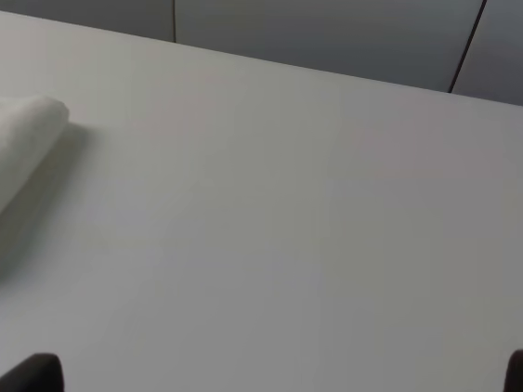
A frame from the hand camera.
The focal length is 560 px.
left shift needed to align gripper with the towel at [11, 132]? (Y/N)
Y
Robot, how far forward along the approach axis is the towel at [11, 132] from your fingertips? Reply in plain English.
Approx. 37.8 cm.
